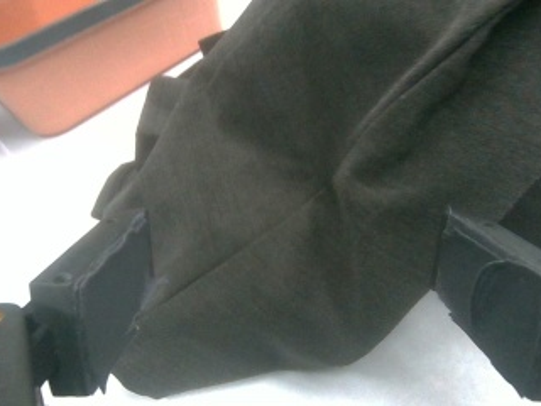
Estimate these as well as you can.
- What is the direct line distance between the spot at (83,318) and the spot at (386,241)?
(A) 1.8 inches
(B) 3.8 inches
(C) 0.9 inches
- (B) 3.8 inches
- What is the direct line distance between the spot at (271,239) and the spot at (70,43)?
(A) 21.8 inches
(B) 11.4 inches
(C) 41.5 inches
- (B) 11.4 inches
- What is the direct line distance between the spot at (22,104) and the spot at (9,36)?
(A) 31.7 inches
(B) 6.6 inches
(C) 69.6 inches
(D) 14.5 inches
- (B) 6.6 inches
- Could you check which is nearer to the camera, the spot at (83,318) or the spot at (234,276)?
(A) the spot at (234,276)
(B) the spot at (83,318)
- (B) the spot at (83,318)
